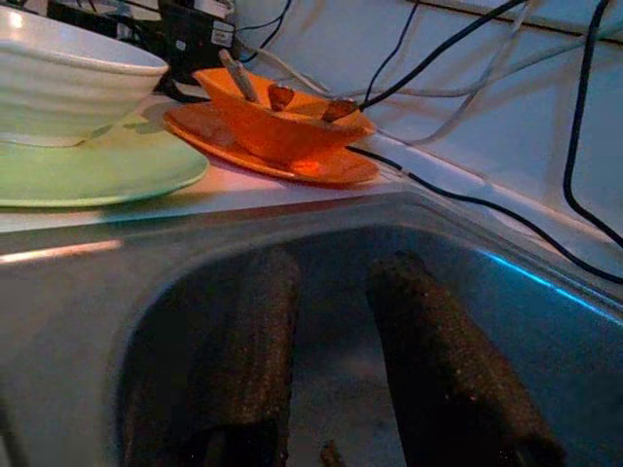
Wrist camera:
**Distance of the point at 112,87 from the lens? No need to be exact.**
222mm.

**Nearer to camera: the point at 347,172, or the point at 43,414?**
The point at 43,414.

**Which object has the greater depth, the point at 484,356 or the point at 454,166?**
The point at 454,166.

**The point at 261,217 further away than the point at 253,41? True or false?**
False.

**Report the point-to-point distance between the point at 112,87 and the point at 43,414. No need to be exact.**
181mm.

